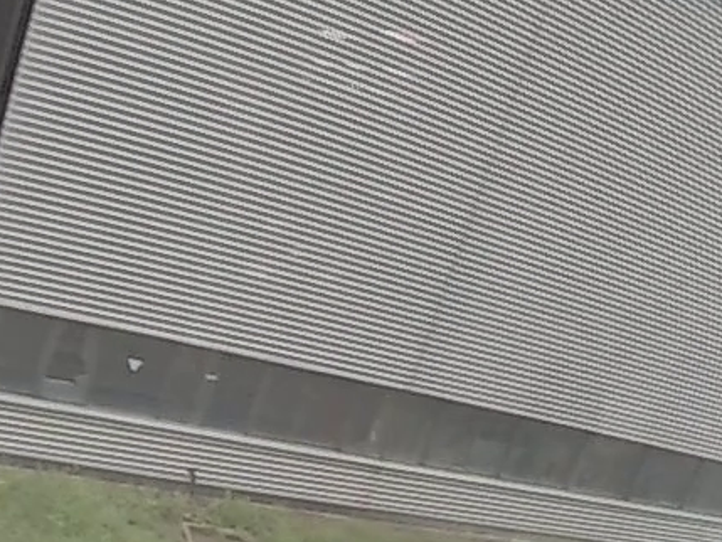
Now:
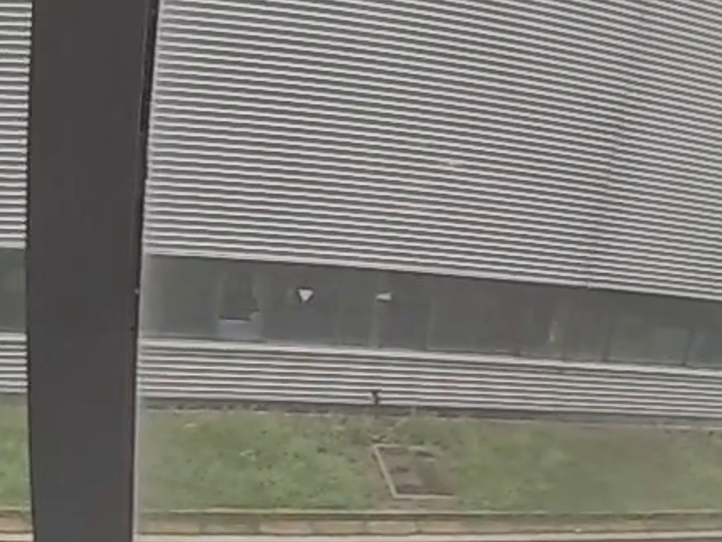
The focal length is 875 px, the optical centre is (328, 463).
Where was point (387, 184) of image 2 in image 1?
[228, 270]
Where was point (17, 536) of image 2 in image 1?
out of view
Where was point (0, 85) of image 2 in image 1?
out of view
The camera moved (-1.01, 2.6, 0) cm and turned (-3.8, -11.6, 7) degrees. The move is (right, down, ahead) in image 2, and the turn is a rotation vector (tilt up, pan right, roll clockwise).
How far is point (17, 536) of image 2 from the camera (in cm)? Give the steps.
In image 1: out of view, so can't triangulate
Depth by eye ≈ 78.4 cm
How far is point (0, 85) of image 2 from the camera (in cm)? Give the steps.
In image 1: out of view, so can't triangulate
Depth by eye ≈ 59.9 cm
